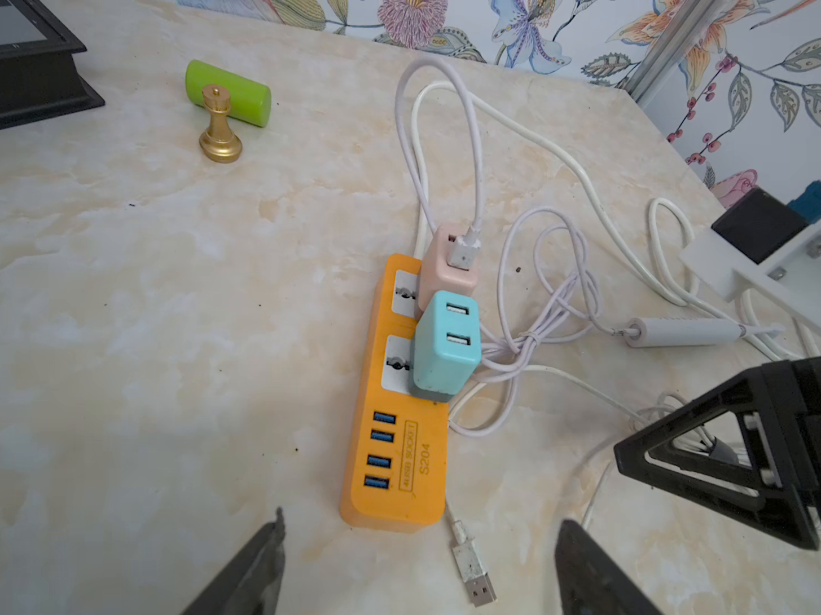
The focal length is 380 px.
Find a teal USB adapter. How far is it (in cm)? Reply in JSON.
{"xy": [448, 327], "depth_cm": 18.3}
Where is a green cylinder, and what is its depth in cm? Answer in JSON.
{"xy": [249, 92], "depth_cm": 29.9}
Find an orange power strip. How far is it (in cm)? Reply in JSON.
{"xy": [395, 468], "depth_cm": 18.9}
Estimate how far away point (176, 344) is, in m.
0.215
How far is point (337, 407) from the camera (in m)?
0.229
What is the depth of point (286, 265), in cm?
26.4
